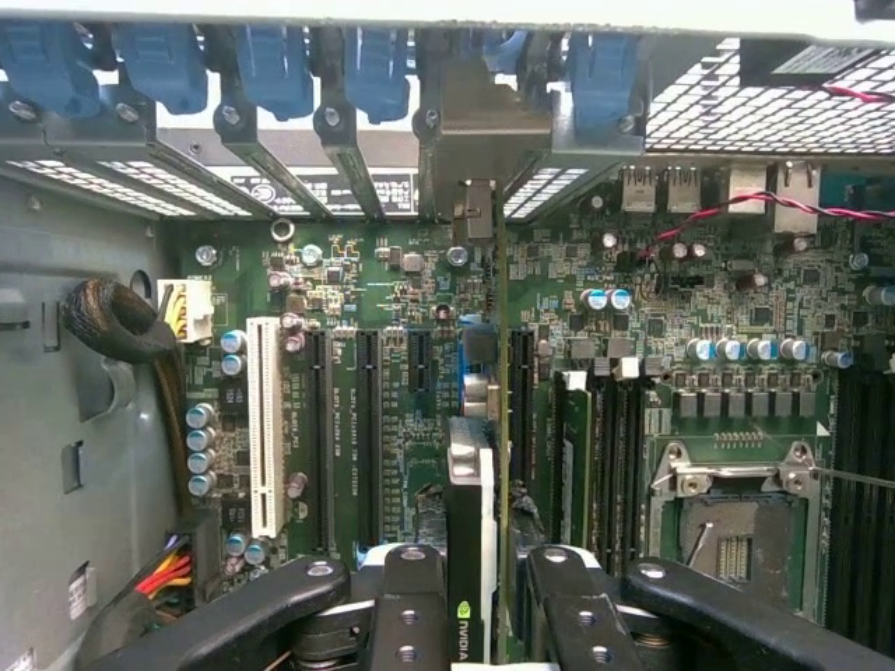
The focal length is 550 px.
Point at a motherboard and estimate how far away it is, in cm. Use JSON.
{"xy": [676, 362], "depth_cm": 23.0}
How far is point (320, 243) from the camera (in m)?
0.221
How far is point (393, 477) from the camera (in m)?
0.229
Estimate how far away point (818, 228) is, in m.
0.229
